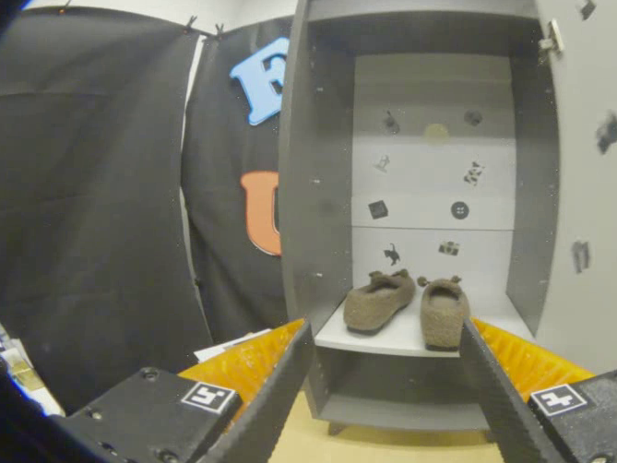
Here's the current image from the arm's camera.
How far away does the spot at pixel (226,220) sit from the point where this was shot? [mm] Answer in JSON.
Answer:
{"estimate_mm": 1071}
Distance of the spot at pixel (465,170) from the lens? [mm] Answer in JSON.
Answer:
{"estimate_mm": 534}
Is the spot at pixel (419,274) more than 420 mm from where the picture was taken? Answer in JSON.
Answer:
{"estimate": true}
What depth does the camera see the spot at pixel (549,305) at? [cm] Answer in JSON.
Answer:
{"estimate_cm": 30.3}
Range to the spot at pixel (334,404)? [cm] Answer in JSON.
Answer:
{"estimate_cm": 50.7}
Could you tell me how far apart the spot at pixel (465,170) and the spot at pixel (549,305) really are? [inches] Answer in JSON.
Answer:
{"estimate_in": 13.9}
